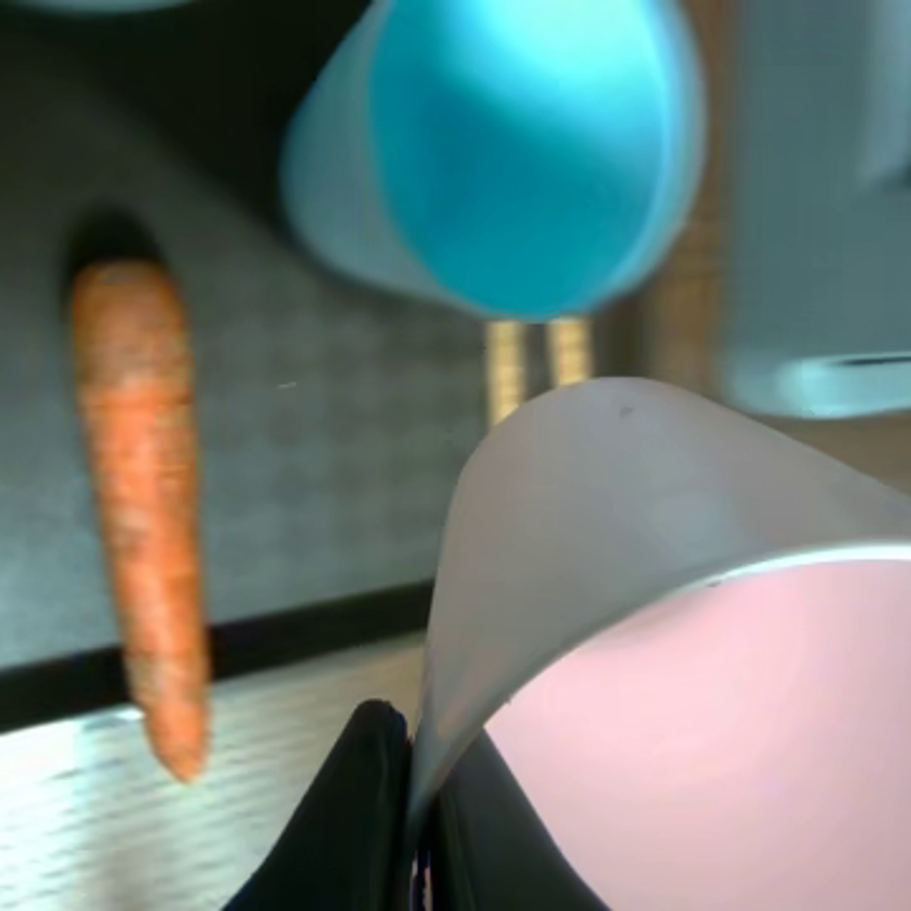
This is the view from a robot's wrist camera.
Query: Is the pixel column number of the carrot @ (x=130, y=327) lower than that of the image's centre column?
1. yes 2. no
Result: 1.
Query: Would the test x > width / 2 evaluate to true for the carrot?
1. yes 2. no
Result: 2.
